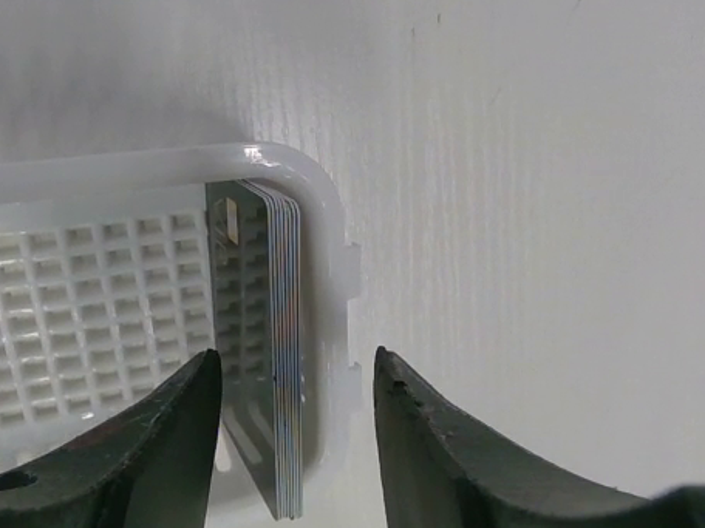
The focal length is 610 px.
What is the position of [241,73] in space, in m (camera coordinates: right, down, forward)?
(-0.031, -0.054, 0.170)

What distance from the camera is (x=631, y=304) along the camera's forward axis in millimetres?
261

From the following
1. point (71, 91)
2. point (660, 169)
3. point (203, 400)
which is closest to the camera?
point (203, 400)

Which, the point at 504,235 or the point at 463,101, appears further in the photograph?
the point at 504,235

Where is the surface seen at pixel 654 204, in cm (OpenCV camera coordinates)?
(11.9, -2.3, 24.8)

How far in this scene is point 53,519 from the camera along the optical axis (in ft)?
0.152

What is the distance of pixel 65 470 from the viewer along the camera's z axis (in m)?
0.074

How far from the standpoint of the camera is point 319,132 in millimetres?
184

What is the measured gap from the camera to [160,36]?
0.159 m

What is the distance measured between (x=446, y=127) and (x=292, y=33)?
0.059 metres

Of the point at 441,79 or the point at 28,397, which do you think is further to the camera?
the point at 441,79

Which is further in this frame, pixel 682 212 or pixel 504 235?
pixel 682 212

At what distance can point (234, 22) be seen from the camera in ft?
0.543

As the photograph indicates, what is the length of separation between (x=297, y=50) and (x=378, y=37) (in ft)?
0.083

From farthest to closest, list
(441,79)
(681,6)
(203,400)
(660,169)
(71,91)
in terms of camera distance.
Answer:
(660,169) > (681,6) > (441,79) > (71,91) > (203,400)

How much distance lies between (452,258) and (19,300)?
0.461 ft

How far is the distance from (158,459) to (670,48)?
0.745 ft

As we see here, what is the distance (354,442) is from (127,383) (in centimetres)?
8.9

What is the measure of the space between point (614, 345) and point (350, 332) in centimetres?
12.6

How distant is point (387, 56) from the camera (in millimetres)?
185

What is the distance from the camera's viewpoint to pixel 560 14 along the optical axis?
0.204 m

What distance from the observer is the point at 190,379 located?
0.115 m

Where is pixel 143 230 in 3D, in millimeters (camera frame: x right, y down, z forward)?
(-61, -10, 173)
